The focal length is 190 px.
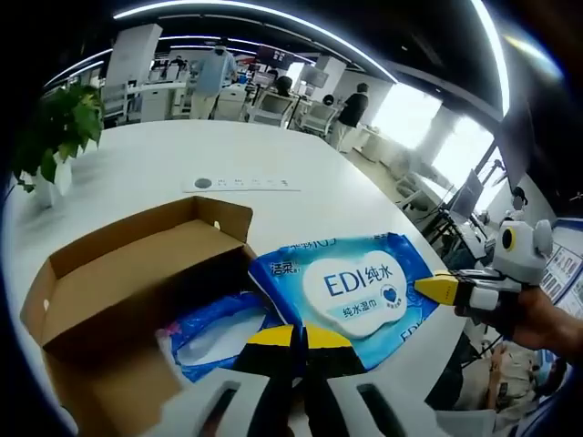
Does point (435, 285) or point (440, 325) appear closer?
point (435, 285)

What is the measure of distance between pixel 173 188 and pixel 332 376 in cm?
43.1

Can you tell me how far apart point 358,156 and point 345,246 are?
406.1 cm

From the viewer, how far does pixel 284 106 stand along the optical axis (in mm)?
1899

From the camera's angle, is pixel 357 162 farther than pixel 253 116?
Yes

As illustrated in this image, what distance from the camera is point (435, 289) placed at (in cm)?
14.8

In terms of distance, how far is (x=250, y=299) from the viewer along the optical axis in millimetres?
198

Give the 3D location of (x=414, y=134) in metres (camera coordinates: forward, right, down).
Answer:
(3.198, 2.472, -2.222)

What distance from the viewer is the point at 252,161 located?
1.734 feet

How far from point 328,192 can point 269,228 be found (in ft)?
0.872

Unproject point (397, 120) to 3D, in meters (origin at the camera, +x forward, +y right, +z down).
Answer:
(3.400, 2.235, -2.660)

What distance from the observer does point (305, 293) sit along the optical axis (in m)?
0.127

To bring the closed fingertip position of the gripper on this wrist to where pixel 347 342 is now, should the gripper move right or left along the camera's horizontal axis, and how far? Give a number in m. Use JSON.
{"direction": "right", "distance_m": 0.027}

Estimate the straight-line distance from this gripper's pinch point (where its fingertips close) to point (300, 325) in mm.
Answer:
17

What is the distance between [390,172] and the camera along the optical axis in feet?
12.081

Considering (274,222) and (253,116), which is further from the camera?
(253,116)

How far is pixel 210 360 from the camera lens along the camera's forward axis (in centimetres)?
13.3

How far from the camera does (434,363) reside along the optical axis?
25.7 cm

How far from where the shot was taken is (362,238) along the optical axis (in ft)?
0.561

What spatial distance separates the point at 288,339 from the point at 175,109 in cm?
326.8

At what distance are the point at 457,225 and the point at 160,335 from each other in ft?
3.192

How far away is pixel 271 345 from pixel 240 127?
0.896 metres

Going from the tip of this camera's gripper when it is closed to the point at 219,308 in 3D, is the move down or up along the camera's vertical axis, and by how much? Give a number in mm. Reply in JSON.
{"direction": "down", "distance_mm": 25}

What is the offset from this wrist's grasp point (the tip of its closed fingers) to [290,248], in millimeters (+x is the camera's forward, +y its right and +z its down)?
(20, -5, -41)

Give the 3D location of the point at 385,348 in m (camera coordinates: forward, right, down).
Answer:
(0.114, 0.063, 0.083)

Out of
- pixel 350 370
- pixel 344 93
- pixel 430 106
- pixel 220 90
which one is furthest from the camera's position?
pixel 344 93

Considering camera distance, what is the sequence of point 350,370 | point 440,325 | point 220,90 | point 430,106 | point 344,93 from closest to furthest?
point 350,370
point 440,325
point 220,90
point 430,106
point 344,93
